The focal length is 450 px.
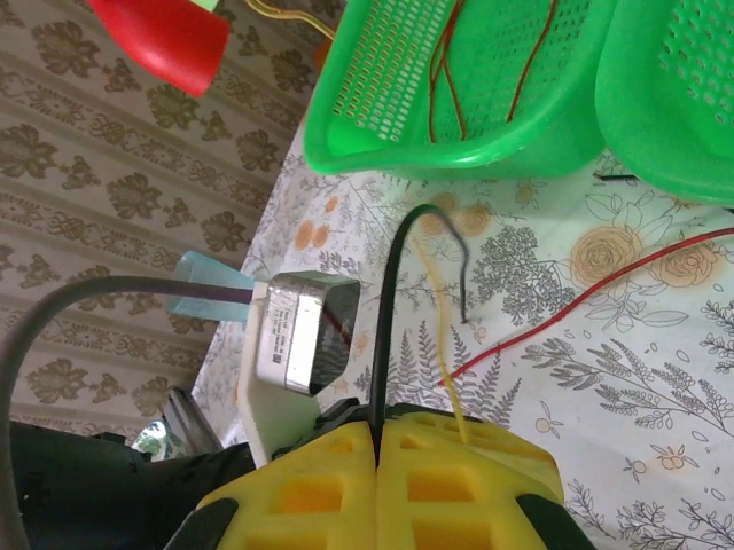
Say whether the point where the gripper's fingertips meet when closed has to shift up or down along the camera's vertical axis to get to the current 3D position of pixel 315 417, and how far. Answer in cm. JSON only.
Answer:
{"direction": "down", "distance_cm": 2.6}

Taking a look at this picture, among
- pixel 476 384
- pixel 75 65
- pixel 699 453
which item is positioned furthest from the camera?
pixel 75 65

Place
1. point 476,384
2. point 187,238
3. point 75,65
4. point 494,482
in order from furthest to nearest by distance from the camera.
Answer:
point 187,238
point 75,65
point 476,384
point 494,482

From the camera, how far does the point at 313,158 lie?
0.367 metres

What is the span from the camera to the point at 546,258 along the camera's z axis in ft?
0.947

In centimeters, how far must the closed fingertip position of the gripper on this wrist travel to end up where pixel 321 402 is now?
33.7

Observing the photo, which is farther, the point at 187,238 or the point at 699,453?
the point at 187,238

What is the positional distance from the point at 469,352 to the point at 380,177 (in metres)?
0.223

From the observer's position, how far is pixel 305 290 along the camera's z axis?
0.158 m

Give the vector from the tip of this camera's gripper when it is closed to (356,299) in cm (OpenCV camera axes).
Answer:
(-0.7, -2.5, 9.1)

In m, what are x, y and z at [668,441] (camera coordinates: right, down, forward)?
(0.141, 0.079, 0.209)

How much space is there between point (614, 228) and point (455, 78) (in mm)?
224

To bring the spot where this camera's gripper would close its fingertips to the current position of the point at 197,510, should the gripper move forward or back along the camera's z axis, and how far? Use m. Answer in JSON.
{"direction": "back", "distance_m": 0.031}

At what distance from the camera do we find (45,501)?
0.461 ft

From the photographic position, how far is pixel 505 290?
30.5 centimetres

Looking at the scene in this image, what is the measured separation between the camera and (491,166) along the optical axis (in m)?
0.289

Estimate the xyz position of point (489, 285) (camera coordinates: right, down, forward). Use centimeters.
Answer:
(8.4, 0.8, 31.6)

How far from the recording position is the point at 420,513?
0.060 meters

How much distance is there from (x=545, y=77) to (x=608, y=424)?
0.809 feet

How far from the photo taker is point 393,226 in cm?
41.8

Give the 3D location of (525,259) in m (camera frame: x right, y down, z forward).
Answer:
(0.104, -0.010, 0.300)

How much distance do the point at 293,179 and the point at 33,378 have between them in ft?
1.469

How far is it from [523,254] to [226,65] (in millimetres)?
569

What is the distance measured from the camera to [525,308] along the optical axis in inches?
11.35

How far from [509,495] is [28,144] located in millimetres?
694

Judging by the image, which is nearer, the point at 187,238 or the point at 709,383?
the point at 709,383

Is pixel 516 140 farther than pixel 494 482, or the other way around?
pixel 516 140
